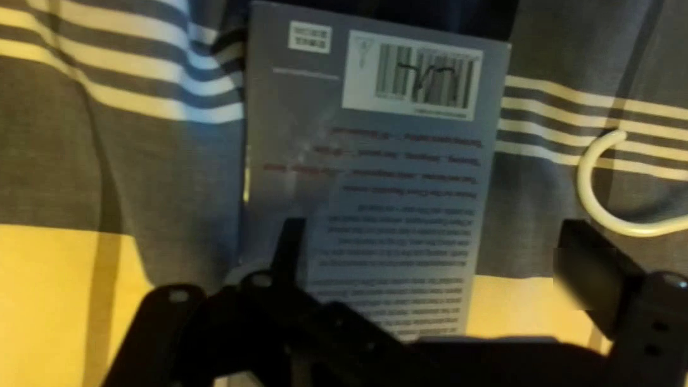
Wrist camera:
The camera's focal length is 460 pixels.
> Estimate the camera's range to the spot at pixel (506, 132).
21.5 centimeters
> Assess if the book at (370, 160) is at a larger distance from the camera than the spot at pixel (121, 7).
yes
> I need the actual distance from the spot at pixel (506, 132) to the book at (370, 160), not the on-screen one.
7.1 centimeters
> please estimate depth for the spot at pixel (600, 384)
7.5 centimeters
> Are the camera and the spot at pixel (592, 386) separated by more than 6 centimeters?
yes
